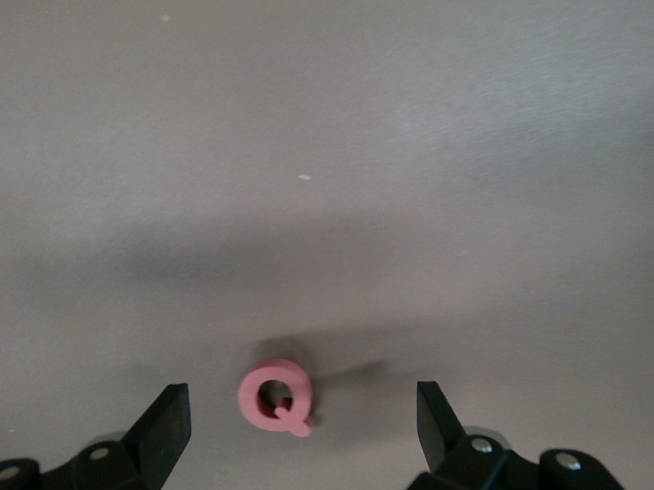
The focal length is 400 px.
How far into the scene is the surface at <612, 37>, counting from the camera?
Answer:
156 mm
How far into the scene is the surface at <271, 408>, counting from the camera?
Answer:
187 mm
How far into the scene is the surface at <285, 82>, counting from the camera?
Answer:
165 mm
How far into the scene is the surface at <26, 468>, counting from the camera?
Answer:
98 mm
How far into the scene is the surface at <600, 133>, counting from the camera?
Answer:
162 mm
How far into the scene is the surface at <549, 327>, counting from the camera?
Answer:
174 mm
